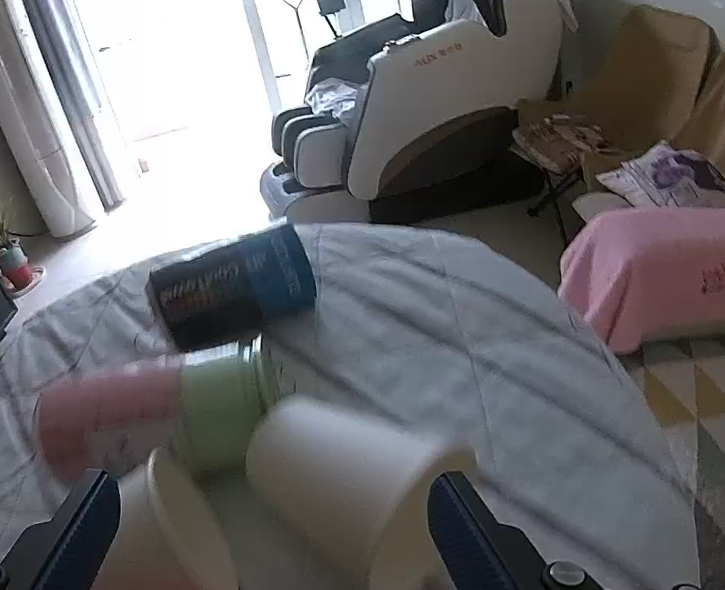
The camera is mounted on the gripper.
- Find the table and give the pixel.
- 515,364
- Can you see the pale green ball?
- no
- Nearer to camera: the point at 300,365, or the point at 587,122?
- the point at 300,365
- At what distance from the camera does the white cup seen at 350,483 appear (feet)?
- ~0.5 feet
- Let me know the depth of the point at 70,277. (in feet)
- ~6.2 feet
